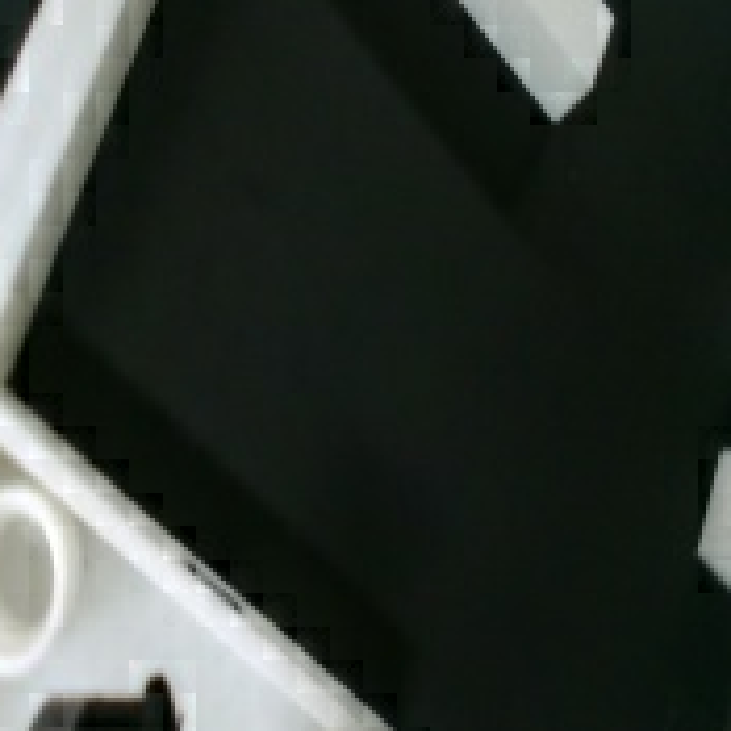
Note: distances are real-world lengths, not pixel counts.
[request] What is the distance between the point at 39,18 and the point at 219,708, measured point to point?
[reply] 14.7 centimeters
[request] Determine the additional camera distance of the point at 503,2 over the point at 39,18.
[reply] 4.6 centimeters
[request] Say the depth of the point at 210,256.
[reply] 25.8 centimeters
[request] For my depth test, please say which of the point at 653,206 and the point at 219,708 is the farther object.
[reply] The point at 653,206
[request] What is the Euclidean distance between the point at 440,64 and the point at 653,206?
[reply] 10.7 centimeters
